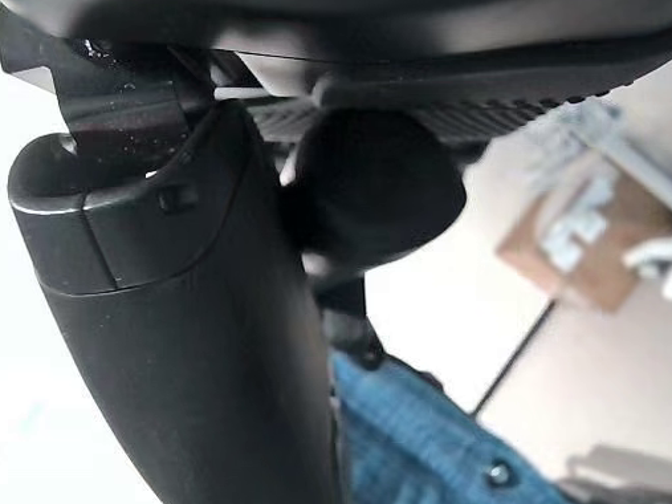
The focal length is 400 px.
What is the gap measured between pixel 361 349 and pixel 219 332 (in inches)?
7.61

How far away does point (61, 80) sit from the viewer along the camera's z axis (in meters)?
0.057

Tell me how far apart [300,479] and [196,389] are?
0.030 m

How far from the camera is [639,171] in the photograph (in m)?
1.051

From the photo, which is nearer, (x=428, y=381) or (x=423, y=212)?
(x=423, y=212)

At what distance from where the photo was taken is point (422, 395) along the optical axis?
0.939 feet

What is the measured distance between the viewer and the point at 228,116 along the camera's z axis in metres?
0.066

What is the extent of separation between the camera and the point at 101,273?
2.33 inches

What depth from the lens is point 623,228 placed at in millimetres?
1206

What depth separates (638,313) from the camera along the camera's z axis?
1.144 m

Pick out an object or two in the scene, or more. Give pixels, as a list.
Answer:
- handle (374,185)

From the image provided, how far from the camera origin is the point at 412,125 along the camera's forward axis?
71mm

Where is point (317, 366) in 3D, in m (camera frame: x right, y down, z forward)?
(-0.004, 0.023, 0.082)

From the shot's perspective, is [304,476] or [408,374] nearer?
[304,476]

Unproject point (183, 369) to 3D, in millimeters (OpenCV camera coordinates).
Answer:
(-25, 19, 66)

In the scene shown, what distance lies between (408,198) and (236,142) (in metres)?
0.031

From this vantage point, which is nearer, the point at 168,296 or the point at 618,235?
the point at 168,296
